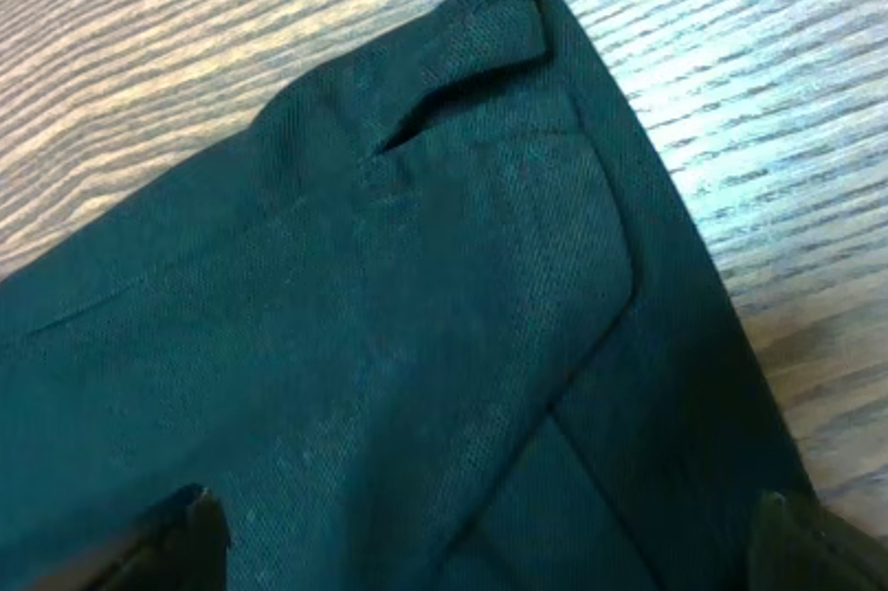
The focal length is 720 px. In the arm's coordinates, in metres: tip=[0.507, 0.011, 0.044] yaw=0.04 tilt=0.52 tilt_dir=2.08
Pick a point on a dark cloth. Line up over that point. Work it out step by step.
Dark cloth: pixel (387, 330)
Going straight down, the gripper lands at: (548, 449)
Offset right in the picture ≈ -0.034 m
Offset up in the picture ≈ 0.023 m
Picture right, in the arm's axes = (cos(yaw), sin(yaw)) = (cos(0.04), sin(0.04)) = (0.999, 0.040)
Picture up, in the arm's axes = (-sin(yaw), cos(yaw)) = (-0.040, 0.999)
Move = offset right × picture right + offset up × picture up = -0.034 × (0.999, 0.040) + 0.023 × (-0.040, 0.999) = (-0.035, 0.022) m
New position = tip + move = (0.507, 0.011) + (-0.035, 0.022) = (0.472, 0.033) m
Distance to move = √((-0.035)² + 0.022²) = 0.041 m
Lined up to begin with (within 0.02 m)? 0.041 ≥ 0.02, so no
